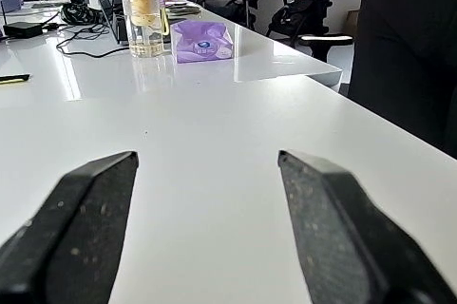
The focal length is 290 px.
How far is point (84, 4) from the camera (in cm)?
97.5
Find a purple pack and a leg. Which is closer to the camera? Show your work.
Purple pack: at (199, 40), depth ≈ 58.1 cm
Leg: at (392, 83), depth ≈ 45.5 cm
Depths: 45.5 < 58.1
Closer to the camera: leg
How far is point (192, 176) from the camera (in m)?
0.269
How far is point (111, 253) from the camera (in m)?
0.079
